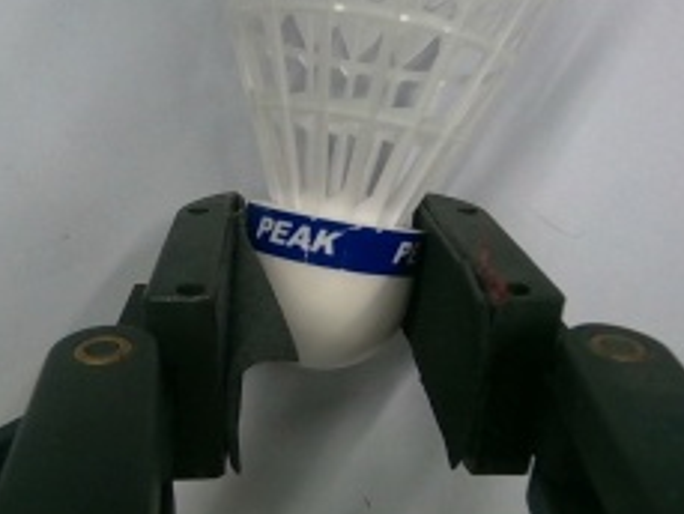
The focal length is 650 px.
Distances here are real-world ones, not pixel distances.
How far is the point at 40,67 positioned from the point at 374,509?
93mm

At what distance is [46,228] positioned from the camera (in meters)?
0.104

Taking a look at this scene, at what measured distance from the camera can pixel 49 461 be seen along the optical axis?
0.053 m

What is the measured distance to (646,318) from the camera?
11.6cm

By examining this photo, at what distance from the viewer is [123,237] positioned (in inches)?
4.16

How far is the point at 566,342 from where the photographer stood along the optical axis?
0.071 m

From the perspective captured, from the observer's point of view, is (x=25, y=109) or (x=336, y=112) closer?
(x=336, y=112)

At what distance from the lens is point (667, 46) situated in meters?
0.122

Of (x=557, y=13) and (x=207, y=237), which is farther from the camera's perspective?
(x=557, y=13)

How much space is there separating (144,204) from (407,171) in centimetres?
5.0

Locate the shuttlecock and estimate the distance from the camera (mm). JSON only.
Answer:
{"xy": [339, 282], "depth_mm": 79}

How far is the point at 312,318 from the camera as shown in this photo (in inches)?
3.22

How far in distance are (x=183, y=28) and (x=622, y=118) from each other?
0.257 ft

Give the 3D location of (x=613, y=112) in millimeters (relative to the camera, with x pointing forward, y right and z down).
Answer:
(120, 48, -25)

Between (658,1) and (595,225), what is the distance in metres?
0.043

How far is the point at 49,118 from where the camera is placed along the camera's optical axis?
10.6 cm

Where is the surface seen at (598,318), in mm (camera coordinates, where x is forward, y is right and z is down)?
(114, 44, 11)
